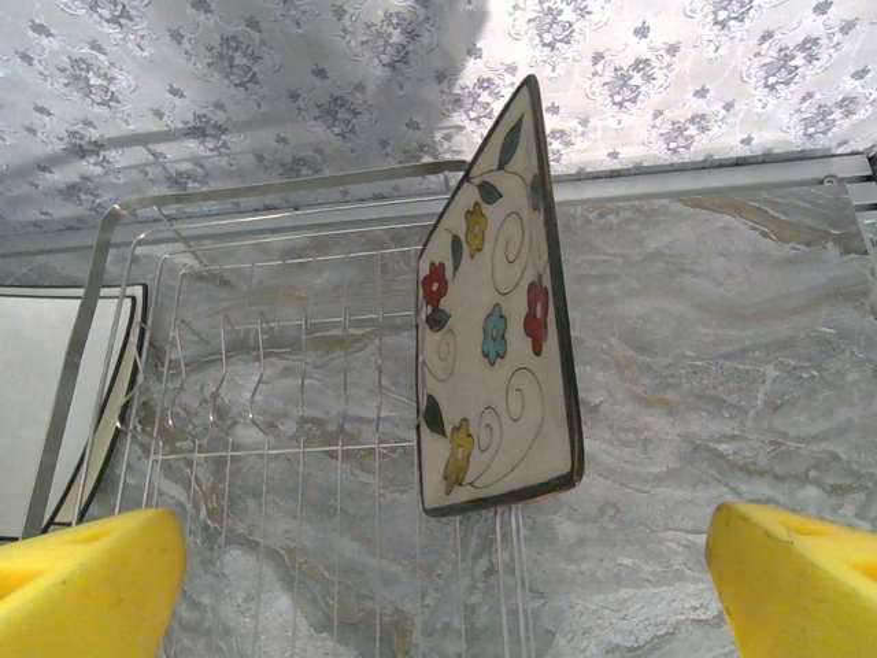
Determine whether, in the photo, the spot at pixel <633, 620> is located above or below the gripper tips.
below
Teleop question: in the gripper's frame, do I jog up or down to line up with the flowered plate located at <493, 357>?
down
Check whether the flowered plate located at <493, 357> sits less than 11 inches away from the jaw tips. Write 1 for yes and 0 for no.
1
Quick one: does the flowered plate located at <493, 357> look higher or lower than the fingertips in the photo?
higher
